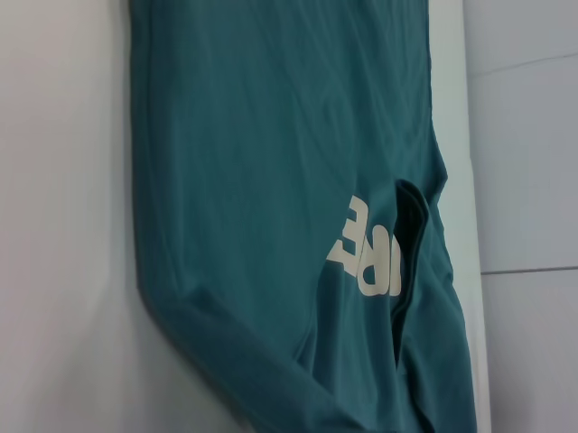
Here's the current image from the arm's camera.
The scene depth at the spot at pixel (480, 224) is 968 mm.
The scene depth at the spot at pixel (494, 58) is 1039 mm.
The scene depth at the spot at pixel (205, 112) is 202 mm.
The scene depth at the spot at pixel (18, 144) is 144 mm.
